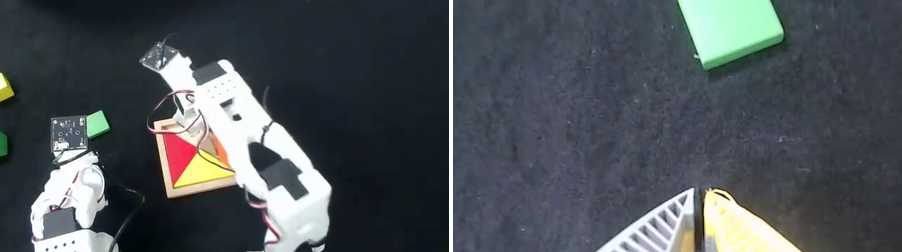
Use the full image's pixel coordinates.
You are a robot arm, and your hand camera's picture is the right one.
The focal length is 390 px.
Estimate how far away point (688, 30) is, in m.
0.165
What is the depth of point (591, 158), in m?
0.158
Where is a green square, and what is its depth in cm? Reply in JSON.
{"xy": [728, 15], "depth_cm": 15.7}
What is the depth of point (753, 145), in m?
0.153
